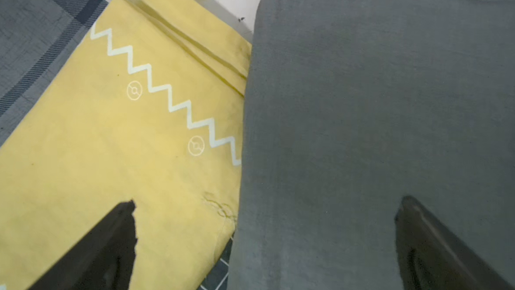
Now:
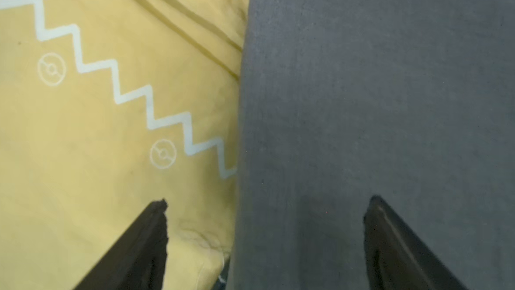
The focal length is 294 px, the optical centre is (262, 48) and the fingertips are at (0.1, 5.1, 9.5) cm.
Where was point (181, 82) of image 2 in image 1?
[208, 98]
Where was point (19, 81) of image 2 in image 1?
[115, 97]
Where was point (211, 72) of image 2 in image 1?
[227, 93]
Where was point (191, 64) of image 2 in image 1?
[214, 87]
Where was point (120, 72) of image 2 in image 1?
[172, 92]
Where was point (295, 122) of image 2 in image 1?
[277, 121]
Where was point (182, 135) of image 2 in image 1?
[208, 133]
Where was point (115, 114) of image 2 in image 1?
[168, 118]
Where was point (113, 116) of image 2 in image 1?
[167, 119]
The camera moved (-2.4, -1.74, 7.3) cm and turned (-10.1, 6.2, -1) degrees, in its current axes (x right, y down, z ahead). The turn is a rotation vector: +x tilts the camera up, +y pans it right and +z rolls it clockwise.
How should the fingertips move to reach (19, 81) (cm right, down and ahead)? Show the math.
Match in image 1: (115, 97)
Lens distortion: small
Without the rotation = (115, 97) rotated by (10.1, -6.2, 1) degrees = (75, 43)
Parallax in x = 75 - 19 = 56 px
Pixels from centre = 75 - 262 = -187 px
Depth = (focal length × move right - pixels from centre × move ahead) / parallax = (294 × (-2.4) - (-187) × 7.3) / 56 = (-705.6 - (-1365.1)) / 56 = 659.5 / 56 = 11.8 cm
Right of the camera = (x - centre x) × depth / focal length = (19 - 262) × 11.8 / 294 = -9.8 cm
Down from the camera = (y - centre y) × depth / focal length = (81 - 48) × 11.8 / 294 = 1.3 cm
Offset = (right, down, depth) - fingertips = (-9.8, 1.3, 11.8) - (0.1, 5.1, 9.5) = (-9.9, -3.8, 2.3) cm
If I closed now, would that point be between the fingertips? no
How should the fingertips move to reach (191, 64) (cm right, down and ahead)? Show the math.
Match in image 1: (214, 87)
Lens distortion: small, but non-square pixels can throw off triangulation
Depth by eye ≈ 12.0 cm
Right of the camera = (x - centre x) × depth / focal length = (191 - 262) × 12.0 / 294 = -2.9 cm
Down from the camera = (y - centre y) × depth / focal length = (64 - 48) × 12.0 / 294 = 0.7 cm
Offset = (right, down, depth) - fingertips = (-2.9, 0.7, 12.0) - (0.1, 5.1, 9.5) = (-3.0, -4.4, 2.5) cm
If I closed now, would that point be between the fingertips? no
